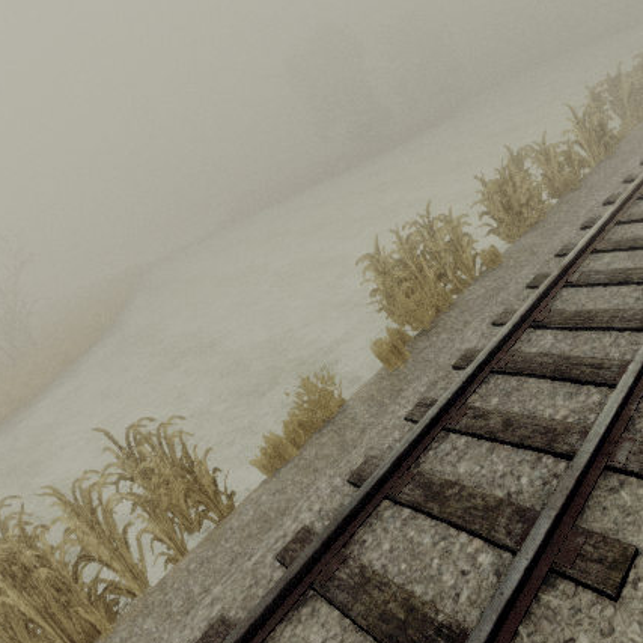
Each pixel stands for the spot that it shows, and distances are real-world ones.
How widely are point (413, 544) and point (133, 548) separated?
198 inches

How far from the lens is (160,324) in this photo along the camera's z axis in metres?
19.5

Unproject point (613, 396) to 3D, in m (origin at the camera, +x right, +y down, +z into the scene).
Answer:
(2.48, 0.63, 4.15)

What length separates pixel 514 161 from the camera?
1296cm

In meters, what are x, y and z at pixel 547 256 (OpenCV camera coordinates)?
(3.59, -1.05, 7.66)

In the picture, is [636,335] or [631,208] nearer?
[636,335]

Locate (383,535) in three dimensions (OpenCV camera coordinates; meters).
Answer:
(0.53, 1.82, 4.23)

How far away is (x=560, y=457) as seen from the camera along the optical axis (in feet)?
13.5

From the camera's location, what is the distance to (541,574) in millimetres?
3283

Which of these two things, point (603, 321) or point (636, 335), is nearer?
point (636, 335)

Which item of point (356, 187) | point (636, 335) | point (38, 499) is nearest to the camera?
point (636, 335)

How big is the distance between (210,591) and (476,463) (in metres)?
2.82

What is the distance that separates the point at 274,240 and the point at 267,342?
1534 cm

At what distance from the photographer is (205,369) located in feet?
41.6

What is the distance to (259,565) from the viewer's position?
454 centimetres

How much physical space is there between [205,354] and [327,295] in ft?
12.7

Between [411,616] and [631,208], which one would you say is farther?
[631,208]

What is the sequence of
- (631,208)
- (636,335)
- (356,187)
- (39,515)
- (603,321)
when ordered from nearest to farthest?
(636,335) → (603,321) → (631,208) → (39,515) → (356,187)

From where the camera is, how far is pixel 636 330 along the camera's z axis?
512 cm

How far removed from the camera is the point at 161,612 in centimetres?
476
